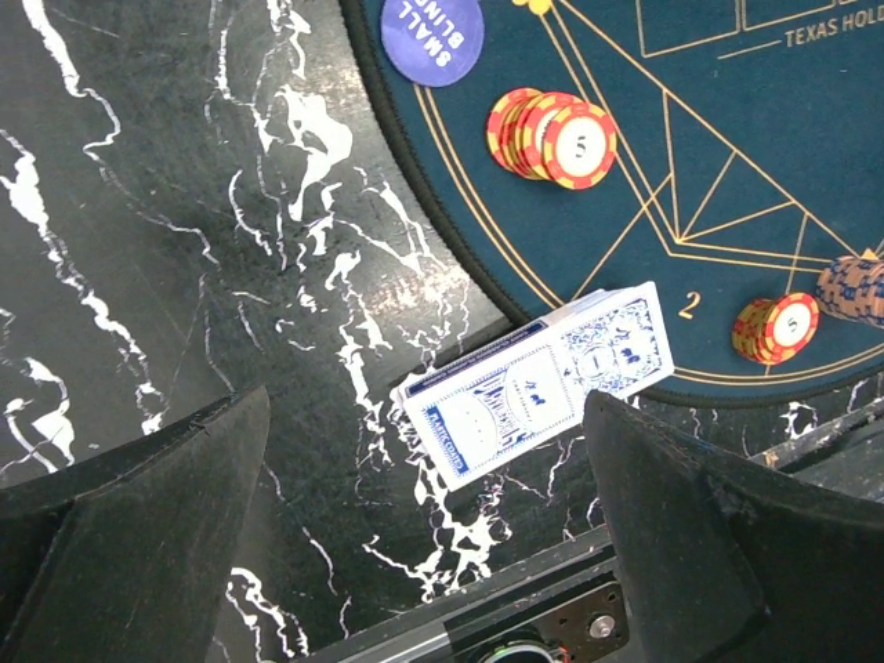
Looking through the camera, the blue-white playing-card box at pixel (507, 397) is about 0.295 meters away.
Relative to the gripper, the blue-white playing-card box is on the right.
